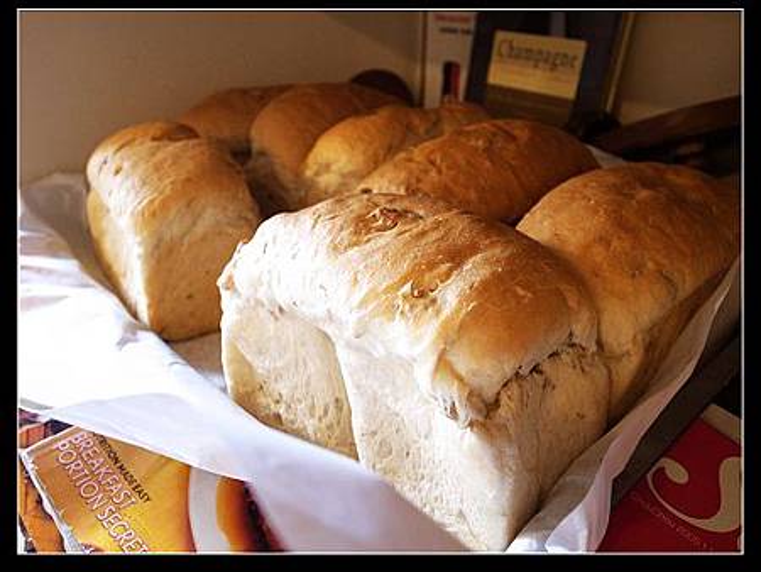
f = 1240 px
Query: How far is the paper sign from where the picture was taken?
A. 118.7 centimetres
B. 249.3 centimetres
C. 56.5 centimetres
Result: A
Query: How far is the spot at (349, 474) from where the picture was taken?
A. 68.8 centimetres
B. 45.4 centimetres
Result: A
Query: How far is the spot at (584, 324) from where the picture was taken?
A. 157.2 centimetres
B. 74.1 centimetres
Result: B
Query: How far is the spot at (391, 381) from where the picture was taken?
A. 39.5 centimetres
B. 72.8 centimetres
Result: B
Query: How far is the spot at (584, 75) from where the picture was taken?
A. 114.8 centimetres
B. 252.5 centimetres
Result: A
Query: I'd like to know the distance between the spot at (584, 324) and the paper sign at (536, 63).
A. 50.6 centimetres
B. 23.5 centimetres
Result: A
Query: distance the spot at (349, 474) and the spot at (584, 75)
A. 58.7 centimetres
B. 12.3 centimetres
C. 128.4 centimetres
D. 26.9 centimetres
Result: A
